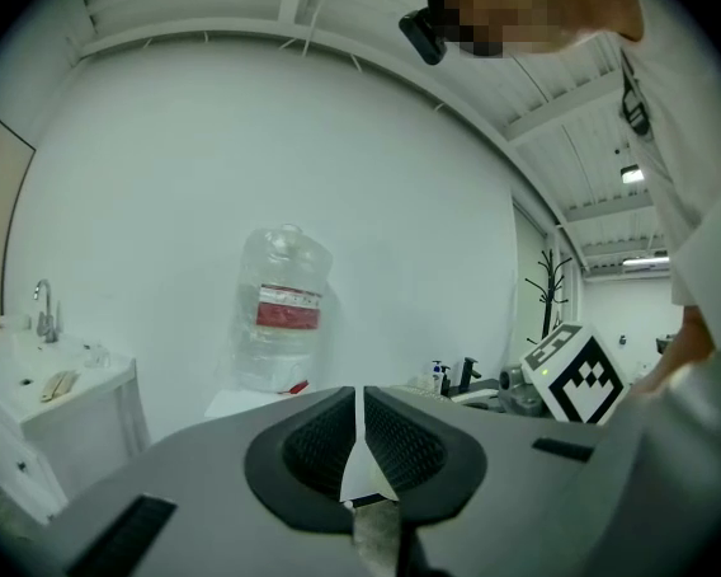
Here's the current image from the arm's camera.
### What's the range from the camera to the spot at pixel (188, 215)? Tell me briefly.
About 0.553 metres.

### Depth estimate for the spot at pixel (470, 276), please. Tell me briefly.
Somewhere near 1.105 metres.

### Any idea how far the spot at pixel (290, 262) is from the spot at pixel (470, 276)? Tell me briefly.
Around 1.074 metres, point to point.

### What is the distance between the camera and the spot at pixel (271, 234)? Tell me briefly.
0.458 metres or so.

